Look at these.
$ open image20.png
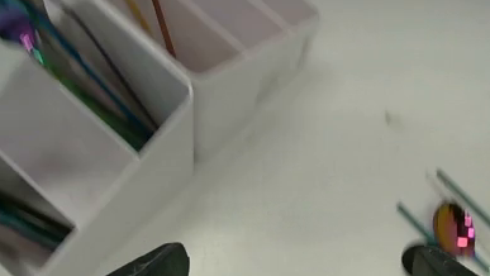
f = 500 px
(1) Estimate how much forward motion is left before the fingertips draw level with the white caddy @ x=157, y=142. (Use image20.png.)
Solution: about 0.126 meters
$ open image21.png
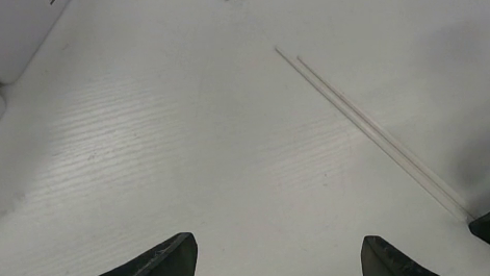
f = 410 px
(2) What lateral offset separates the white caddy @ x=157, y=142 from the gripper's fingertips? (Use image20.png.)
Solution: 0.089 meters to the left
